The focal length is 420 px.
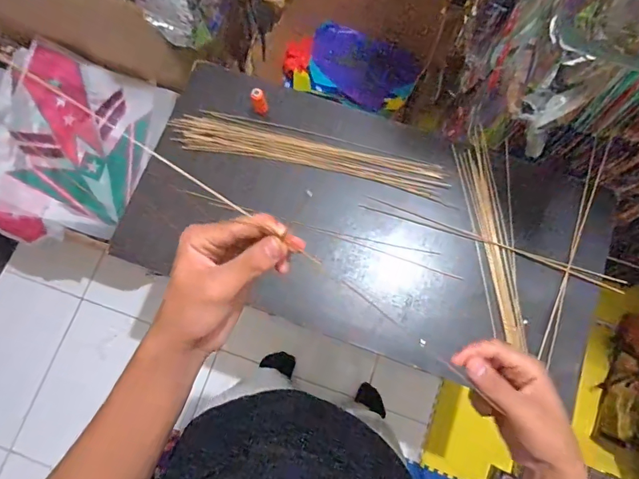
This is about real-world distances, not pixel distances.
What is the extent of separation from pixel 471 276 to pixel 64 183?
95.9cm

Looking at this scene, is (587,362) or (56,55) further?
(587,362)

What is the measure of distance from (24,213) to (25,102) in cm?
27.2

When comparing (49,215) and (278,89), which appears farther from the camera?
(278,89)

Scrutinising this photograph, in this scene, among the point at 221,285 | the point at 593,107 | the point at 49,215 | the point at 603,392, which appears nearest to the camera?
the point at 221,285

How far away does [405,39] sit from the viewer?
1.37m

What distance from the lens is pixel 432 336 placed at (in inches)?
26.99

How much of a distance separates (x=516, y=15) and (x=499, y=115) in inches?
10.67

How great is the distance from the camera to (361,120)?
1.45m

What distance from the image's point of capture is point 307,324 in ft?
2.29

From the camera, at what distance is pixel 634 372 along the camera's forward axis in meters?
1.21

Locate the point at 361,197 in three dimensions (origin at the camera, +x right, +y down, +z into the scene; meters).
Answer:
(0.074, -0.074, 0.751)

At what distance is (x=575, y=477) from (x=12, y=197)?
1.22 m

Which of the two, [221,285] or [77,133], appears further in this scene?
[77,133]

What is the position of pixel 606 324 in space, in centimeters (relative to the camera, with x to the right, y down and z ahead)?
(97.7, 29.0, 144.4)

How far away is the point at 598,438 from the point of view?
4.236ft

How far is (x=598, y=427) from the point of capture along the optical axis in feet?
4.22

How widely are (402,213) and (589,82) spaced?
1.186 feet

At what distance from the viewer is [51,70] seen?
41.77 inches

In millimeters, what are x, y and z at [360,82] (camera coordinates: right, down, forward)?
(137, -522, 1412)

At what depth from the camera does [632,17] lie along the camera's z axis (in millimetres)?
513

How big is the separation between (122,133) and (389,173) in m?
0.71

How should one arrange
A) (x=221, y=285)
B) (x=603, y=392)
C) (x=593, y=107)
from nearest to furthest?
(x=221, y=285) → (x=593, y=107) → (x=603, y=392)
